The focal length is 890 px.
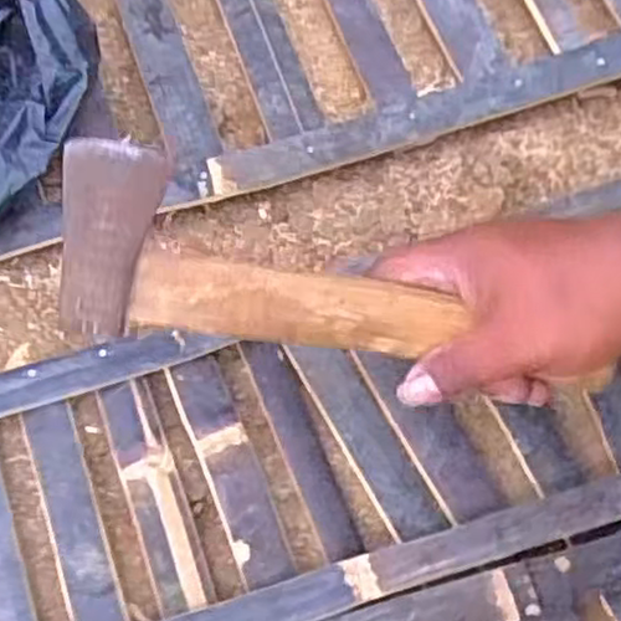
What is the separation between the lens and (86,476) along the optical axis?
1.529 feet

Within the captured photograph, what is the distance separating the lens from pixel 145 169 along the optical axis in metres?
0.381

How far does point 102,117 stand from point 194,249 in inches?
4.13

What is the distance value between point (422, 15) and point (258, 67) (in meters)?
0.116

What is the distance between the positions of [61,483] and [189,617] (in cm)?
10.0

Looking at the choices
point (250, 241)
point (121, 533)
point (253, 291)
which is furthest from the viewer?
point (250, 241)

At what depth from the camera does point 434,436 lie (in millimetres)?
490

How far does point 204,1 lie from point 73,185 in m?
0.278

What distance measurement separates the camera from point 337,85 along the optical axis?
1.915 feet

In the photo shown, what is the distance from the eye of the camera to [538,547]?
44.9cm

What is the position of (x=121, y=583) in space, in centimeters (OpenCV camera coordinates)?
(-9.9, 14.3, 45.1)

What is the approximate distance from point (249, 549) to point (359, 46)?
1.069ft

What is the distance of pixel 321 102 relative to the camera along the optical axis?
579 mm

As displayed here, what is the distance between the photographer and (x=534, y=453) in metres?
0.488

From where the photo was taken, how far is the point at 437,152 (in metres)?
0.565

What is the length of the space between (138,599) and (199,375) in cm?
12.5

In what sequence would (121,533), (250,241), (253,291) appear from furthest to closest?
(250,241), (121,533), (253,291)

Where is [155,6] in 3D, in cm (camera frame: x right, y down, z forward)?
(-10.2, -19.8, 58.8)

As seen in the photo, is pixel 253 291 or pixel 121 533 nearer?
pixel 253 291

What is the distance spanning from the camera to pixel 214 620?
43.0 centimetres

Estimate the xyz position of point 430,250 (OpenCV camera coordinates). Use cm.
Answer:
(5.5, -2.8, 42.3)

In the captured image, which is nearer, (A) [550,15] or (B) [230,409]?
(B) [230,409]

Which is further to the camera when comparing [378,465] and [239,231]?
[239,231]
